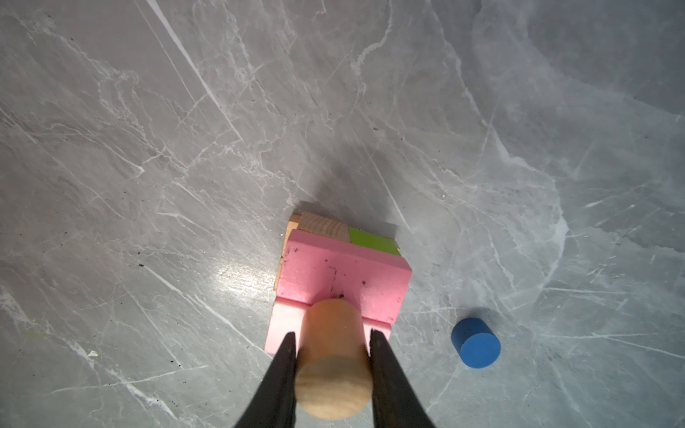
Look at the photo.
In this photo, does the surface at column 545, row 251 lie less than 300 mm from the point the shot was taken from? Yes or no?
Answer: yes
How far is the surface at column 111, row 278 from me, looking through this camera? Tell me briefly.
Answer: Roughly 178 mm.
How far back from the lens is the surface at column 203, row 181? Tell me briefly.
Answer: It's about 161 mm away.
